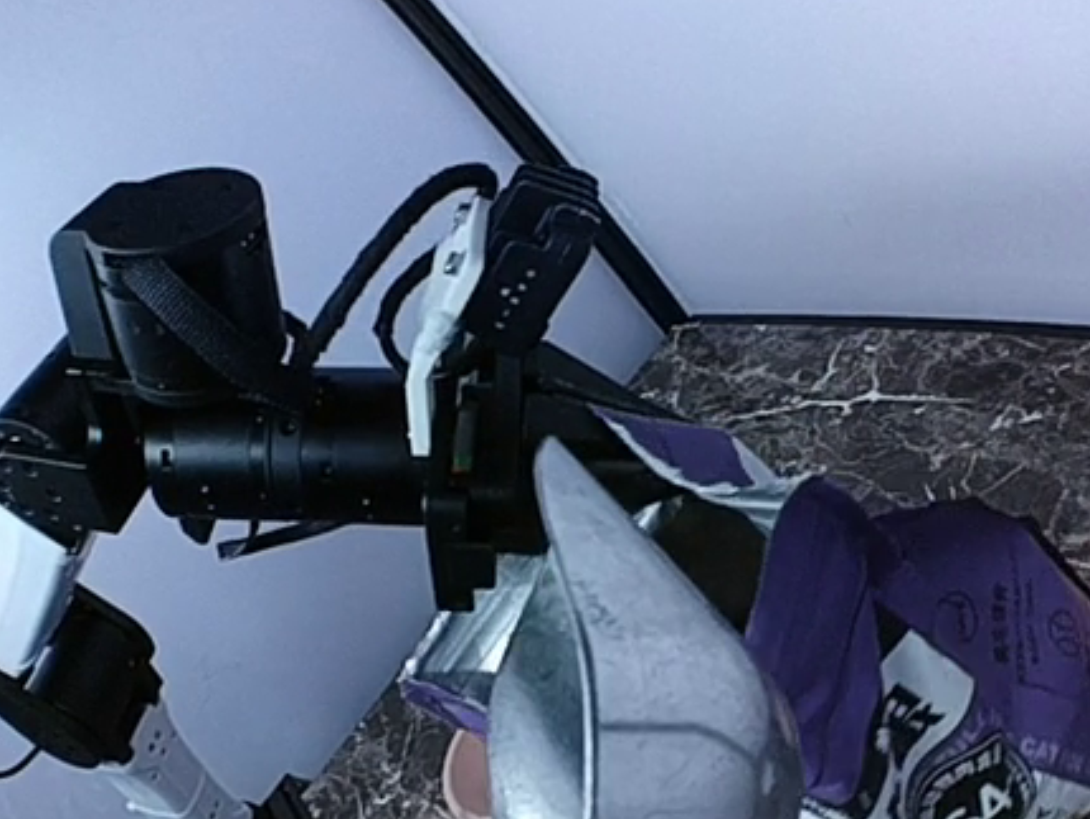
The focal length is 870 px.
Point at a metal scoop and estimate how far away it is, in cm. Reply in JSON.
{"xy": [642, 744], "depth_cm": 10.3}
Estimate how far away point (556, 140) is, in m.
0.94
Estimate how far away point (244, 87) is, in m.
0.78
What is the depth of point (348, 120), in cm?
84.2
